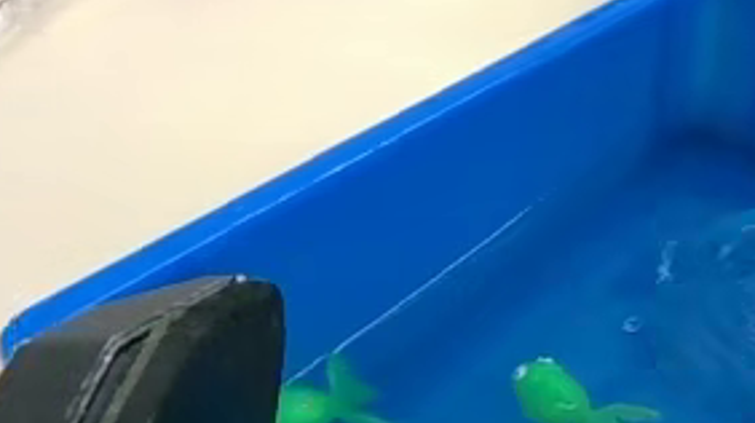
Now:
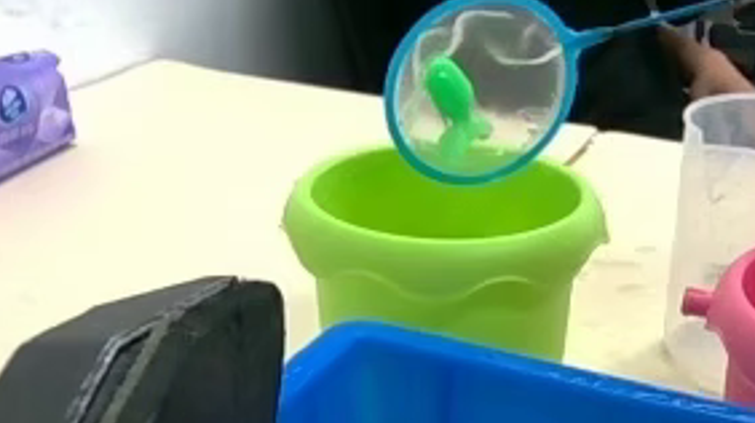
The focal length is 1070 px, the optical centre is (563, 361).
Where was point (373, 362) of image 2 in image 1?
out of view
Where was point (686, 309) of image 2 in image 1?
out of view
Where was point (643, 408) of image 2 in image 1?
out of view
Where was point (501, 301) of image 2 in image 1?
out of view
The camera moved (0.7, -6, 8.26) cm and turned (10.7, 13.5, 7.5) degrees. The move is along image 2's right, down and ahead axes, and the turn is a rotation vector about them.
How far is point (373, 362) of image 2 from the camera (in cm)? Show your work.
In image 1: out of view, so can't triangulate
Estimated depth ≈ 32.4 cm
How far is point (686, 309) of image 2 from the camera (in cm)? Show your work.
In image 1: out of view, so can't triangulate
Estimated depth ≈ 35.5 cm
